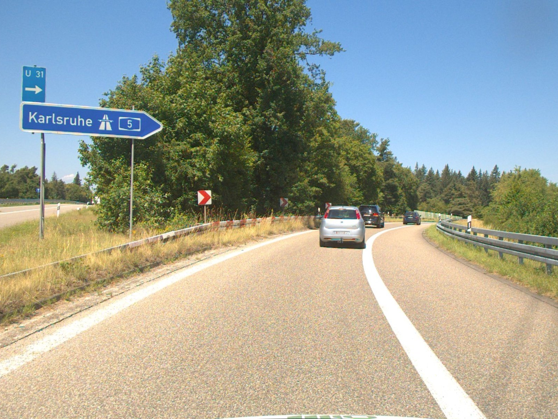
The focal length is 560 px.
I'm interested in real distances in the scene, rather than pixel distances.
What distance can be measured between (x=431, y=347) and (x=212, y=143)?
73.5 ft

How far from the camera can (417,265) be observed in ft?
47.1

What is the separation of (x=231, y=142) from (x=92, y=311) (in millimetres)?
20568

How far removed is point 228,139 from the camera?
2737 cm

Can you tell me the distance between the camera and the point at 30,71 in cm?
1676

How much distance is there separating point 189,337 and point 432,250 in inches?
586

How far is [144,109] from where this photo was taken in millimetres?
21496

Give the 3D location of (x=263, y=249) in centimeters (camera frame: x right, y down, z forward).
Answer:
(-46, 117, 1726)

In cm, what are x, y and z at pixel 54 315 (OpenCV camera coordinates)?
(-280, 126, 719)

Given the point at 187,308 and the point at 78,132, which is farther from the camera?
the point at 78,132

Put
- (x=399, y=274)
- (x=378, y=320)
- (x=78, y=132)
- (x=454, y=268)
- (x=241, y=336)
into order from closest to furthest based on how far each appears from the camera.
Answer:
1. (x=241, y=336)
2. (x=378, y=320)
3. (x=399, y=274)
4. (x=454, y=268)
5. (x=78, y=132)

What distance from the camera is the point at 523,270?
12.1 m

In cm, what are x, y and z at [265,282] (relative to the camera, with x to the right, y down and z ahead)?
(-24, 127, 1029)

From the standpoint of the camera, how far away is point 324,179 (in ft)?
204

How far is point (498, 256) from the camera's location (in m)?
14.5

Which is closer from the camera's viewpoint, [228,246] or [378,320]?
[378,320]

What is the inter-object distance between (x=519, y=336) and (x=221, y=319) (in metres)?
3.61

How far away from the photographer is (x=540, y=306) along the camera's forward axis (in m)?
8.80

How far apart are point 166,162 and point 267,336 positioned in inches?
715

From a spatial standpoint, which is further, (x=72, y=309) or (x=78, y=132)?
(x=78, y=132)

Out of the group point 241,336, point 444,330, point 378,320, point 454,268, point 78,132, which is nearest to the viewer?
point 241,336

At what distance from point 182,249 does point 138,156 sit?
25.5 ft

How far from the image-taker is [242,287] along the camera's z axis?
32.1 feet
